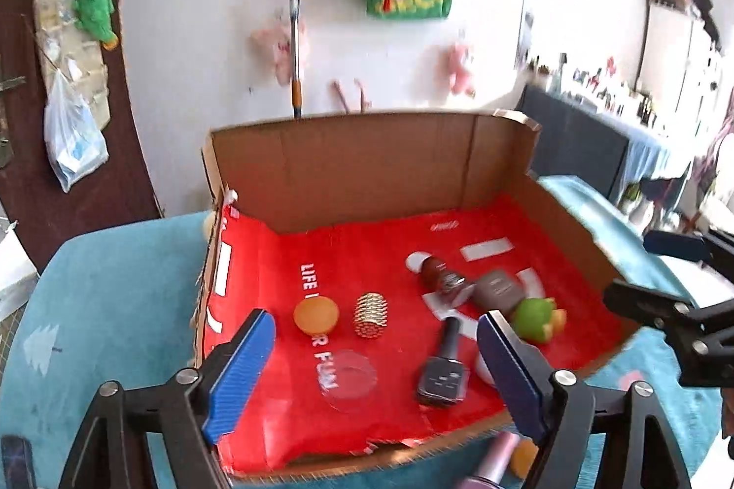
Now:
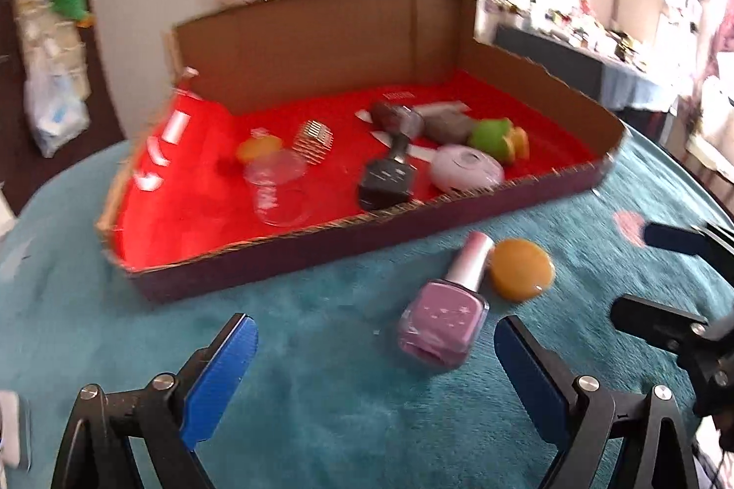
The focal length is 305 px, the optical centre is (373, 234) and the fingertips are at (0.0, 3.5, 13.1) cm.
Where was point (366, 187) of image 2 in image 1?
[425, 394]
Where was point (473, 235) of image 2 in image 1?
[503, 434]
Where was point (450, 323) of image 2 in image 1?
out of view
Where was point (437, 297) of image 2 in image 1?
out of view
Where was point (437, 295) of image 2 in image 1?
out of view
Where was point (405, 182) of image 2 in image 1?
[459, 386]
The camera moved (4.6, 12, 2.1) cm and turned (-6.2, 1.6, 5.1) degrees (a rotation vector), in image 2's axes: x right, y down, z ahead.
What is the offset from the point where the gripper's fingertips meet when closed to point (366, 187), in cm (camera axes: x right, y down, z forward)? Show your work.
In image 1: (425, 394)
Lens distortion: too large to triangulate
Depth by eye: about 18.9 cm
Right of the camera = (x - centre x) * depth / focal length = (366 - 373) * 18.9 / 305 = -0.4 cm
Down from the camera = (y - centre y) * depth / focal length = (187 - 234) * 18.9 / 305 = -2.9 cm
Offset = (right, down, depth) - fingertips = (-0.4, -2.9, 18.9) - (0.0, 3.5, 13.1) = (-0.4, -6.4, 5.8) cm
Between the fingers? no
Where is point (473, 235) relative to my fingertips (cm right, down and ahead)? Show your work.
In image 1: (503, 434)
Lens distortion: too large to triangulate
Depth by eye: about 17.3 cm
Right of the camera: about 5.9 cm
Down from the camera: about 0.1 cm
Offset = (right, down, depth) - fingertips = (5.9, 0.1, 17.3) - (0.0, 3.5, 13.1) = (5.9, -3.4, 4.2) cm
Between the fingers? no
